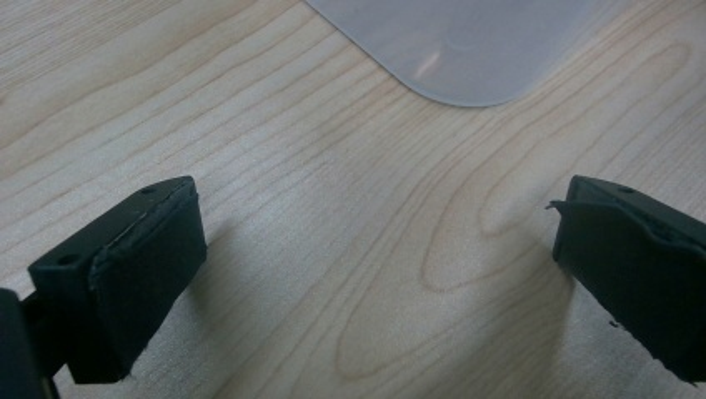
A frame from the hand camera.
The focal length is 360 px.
How much distance separates the camera from the spot at pixel (x=77, y=80) (centimetres)? No need to be exact. Leave out the unit. -> 12
Would you say the spot at pixel (x=507, y=68) is behind the spot at pixel (x=307, y=359), depth-wise, from the camera's view? -> yes
Guess how far the spot at pixel (x=666, y=293) is from the lens. Measure in centimetres. No need to be exact. Leave out the unit. -> 6
Camera-to-spot at pixel (x=225, y=190) range (centimetres)? No need to be exact. Leave out the unit. -> 10
How much distance separates the camera from the spot at pixel (x=512, y=152) (centimetres)? No need to be exact. Leave out the unit. -> 11
Checking: how far is the spot at pixel (x=205, y=258) from my camera right now (centimetres)? No need to be exact. Leave out the unit. -> 10
